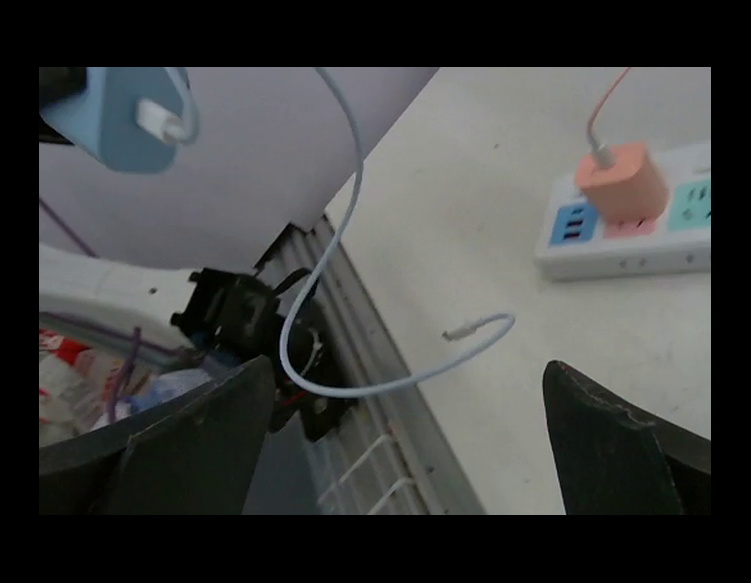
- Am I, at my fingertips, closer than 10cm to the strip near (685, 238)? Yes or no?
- no
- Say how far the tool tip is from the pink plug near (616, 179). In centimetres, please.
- approx. 20.7cm
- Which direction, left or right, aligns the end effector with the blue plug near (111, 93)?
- left
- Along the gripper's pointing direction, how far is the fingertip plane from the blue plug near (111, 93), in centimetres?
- approx. 7.1cm
